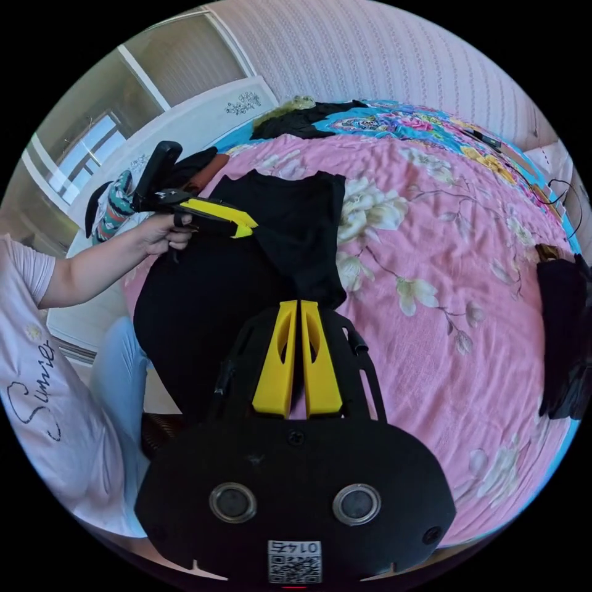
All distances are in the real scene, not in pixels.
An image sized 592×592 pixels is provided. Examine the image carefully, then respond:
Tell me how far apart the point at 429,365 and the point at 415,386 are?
3.3 cm

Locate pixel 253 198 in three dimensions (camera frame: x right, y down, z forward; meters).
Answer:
(-0.128, -0.301, 0.446)

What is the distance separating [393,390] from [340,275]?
19.0cm

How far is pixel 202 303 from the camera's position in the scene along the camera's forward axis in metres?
0.352

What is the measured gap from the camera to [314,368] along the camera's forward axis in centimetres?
7.2

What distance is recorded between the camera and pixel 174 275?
1.378 ft

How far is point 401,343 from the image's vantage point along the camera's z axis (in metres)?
0.200

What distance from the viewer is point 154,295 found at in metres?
0.428

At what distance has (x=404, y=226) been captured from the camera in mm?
279

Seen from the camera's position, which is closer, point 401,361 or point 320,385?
point 320,385

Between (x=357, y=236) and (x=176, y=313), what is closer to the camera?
(x=357, y=236)

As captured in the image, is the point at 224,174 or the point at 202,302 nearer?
the point at 202,302

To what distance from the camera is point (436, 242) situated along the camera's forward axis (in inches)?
9.75

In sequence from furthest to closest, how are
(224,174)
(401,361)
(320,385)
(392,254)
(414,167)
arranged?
(224,174) → (414,167) → (392,254) → (401,361) → (320,385)

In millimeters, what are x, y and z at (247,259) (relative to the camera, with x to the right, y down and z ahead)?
(-105, -87, 352)

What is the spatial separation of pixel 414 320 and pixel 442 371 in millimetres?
83

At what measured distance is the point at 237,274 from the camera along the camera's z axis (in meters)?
0.347

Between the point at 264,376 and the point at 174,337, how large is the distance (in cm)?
40.0

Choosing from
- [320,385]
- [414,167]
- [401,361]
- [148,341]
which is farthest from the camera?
[148,341]

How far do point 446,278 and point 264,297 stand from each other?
1.050 feet

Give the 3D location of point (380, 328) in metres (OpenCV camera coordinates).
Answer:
(0.114, 0.039, 0.217)

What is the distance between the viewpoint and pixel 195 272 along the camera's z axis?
396mm

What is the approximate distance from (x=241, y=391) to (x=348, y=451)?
4.6 centimetres
